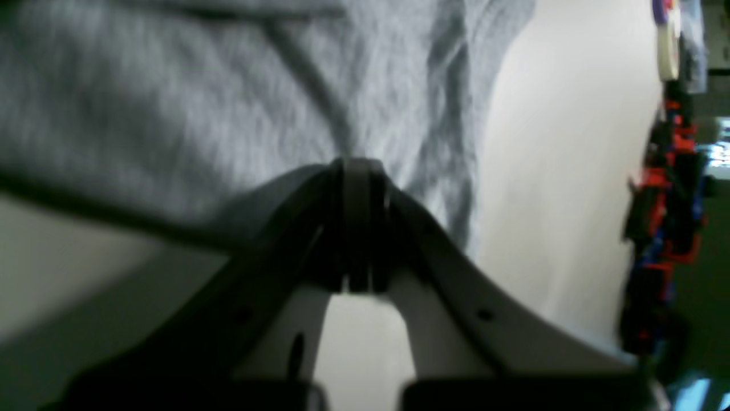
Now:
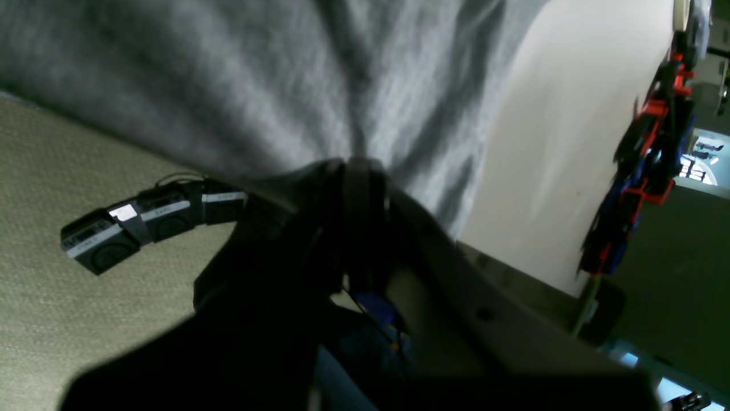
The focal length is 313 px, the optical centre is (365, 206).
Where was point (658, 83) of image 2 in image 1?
[654, 146]
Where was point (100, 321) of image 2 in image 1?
out of view
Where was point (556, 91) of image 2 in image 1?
[522, 252]
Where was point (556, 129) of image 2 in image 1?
[537, 275]
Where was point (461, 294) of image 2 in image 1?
on the gripper
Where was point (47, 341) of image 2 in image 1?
out of view
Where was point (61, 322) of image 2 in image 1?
out of view
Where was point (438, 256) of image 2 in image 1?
on the gripper
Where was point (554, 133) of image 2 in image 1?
[535, 280]
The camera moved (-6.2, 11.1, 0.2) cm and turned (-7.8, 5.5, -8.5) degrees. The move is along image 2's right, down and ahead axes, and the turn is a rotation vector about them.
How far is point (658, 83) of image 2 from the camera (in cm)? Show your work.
Match in image 1: (654, 146)
Lens distortion: small
Without the rotation = (654, 146) rotated by (7.8, -5.5, 8.5) degrees = (617, 147)
Shift in y = 147 - 83 = 64 px
Pixels from centre = 147 - 206 = -59 px
Depth = (focal length × move down - pixels from centre × move ahead) / shift = (313 × 11.1 - (-59) × 0.2) / 64 = (3474.3 - (-11.8)) / 64 = 3486.1 / 64 = 54.5 cm
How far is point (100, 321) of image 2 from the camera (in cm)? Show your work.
Match in image 1: out of view, so can't triangulate
Depth by eye ≈ 73.7 cm
